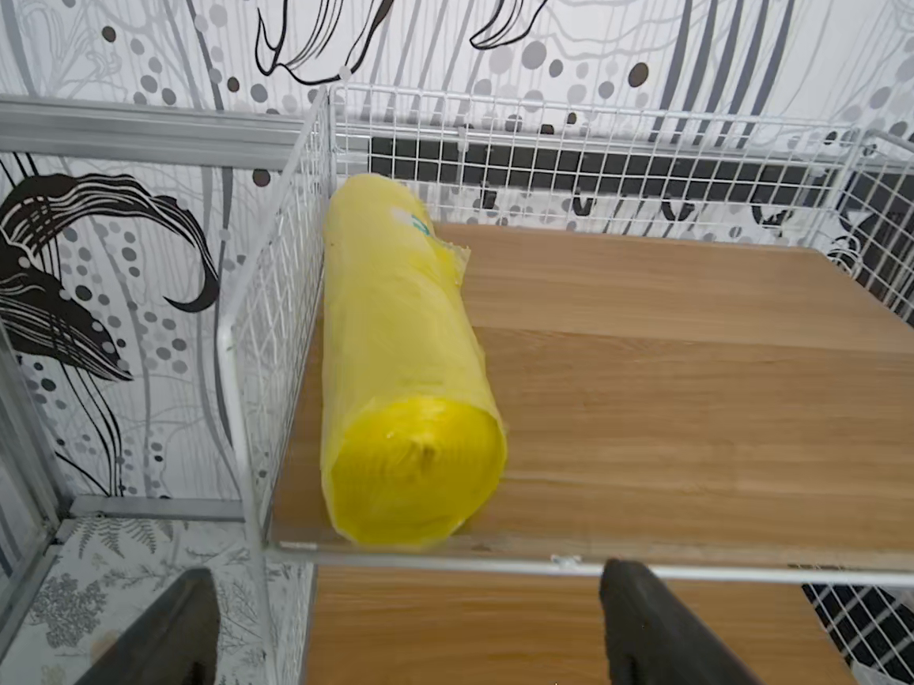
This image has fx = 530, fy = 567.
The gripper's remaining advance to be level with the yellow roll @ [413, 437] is 4.1 centimeters.
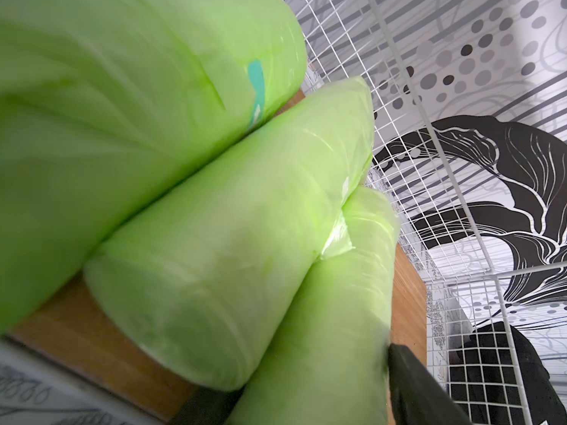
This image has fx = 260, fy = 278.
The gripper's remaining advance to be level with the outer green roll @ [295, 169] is 2.2 centimeters.
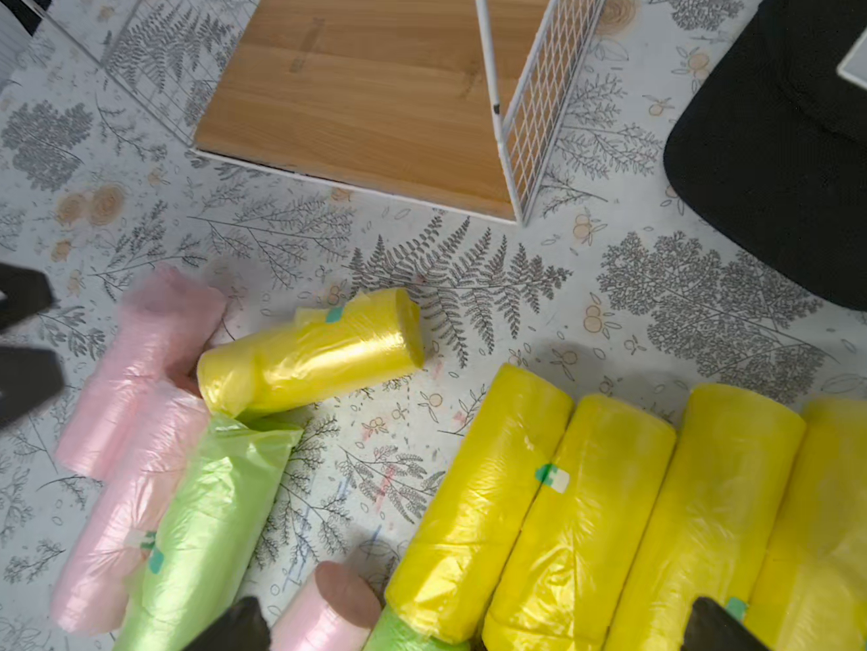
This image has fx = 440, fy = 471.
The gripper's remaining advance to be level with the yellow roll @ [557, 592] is 7.7 centimeters.
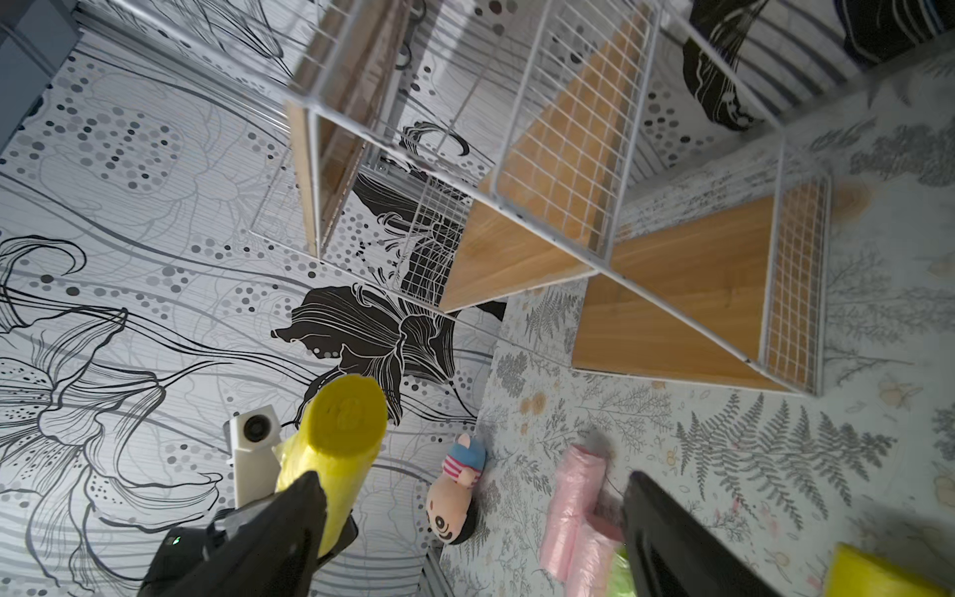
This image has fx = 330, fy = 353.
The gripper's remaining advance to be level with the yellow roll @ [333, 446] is 5.7 centimeters.
